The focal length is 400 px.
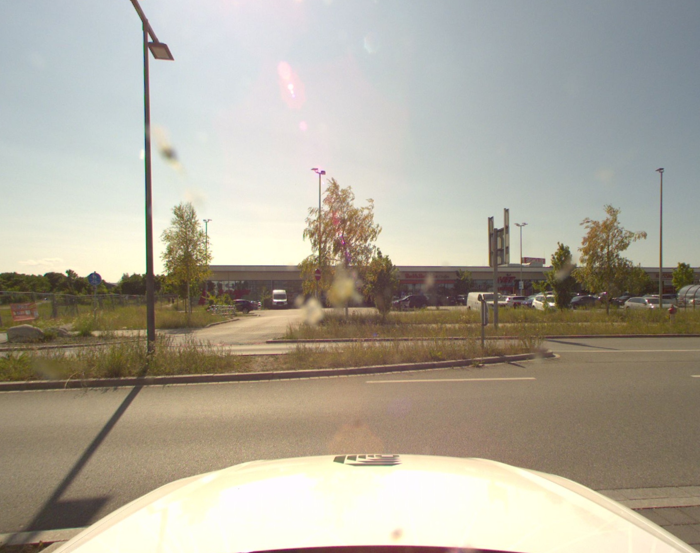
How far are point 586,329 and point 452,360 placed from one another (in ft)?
31.2

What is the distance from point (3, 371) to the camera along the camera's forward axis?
25.0 feet

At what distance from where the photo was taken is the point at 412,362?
811cm

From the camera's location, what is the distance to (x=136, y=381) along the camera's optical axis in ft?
22.9

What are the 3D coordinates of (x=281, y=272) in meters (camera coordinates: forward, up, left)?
(66.60, 0.54, 11.11)

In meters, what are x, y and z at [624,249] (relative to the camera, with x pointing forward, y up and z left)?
(22.52, 1.48, -15.56)

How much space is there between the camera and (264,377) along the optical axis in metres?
7.25

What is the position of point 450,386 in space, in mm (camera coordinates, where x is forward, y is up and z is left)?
(6438, -1771, -1647)

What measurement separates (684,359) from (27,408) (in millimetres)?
12367

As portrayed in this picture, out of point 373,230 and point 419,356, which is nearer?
point 419,356

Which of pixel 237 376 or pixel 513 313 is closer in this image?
pixel 237 376

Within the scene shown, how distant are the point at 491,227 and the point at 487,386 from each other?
38.1 ft

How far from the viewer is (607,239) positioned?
72.4 feet

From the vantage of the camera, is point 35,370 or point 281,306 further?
point 281,306

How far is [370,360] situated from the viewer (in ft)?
26.6

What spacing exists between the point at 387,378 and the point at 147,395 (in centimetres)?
389

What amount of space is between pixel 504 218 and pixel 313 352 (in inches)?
394

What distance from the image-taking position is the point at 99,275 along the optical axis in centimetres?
1962

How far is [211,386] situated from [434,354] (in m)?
4.52

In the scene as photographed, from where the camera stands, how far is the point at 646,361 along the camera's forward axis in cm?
863

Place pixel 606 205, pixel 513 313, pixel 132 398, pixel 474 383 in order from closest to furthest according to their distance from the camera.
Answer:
pixel 132 398, pixel 474 383, pixel 513 313, pixel 606 205

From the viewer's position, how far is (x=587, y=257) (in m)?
22.3

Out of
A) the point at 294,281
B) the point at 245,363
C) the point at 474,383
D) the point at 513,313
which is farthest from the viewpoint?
the point at 294,281
